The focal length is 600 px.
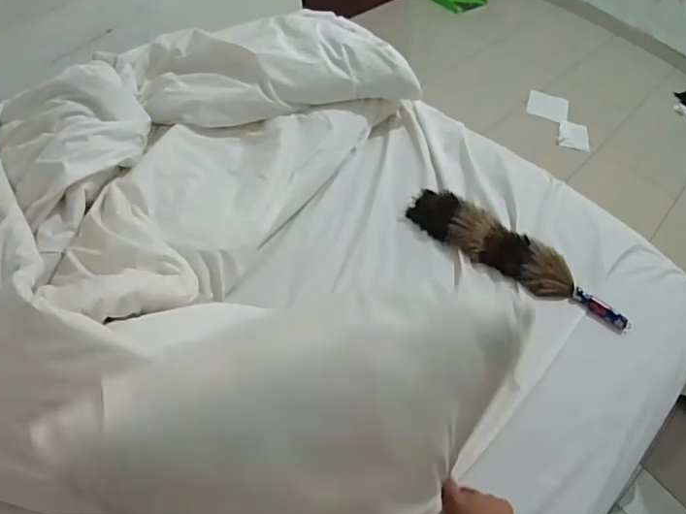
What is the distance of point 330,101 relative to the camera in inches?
49.57

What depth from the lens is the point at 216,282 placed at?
1017 mm

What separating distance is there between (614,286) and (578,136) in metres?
1.44

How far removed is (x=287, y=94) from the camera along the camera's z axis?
1.22 meters

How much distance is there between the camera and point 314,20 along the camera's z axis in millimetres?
1274

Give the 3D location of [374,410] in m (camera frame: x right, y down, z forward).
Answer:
(0.026, 0.118, 0.453)

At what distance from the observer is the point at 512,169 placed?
4.119 feet

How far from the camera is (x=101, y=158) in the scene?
1.08 metres

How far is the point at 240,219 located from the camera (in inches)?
42.08

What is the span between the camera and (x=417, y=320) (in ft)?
1.58

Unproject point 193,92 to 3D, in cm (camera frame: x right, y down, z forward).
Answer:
(-31.0, -36.5, 123.6)

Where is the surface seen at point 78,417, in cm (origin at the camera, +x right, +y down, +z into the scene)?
(-21.0, 12.5, 43.0)

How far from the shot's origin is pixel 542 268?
1.05 m
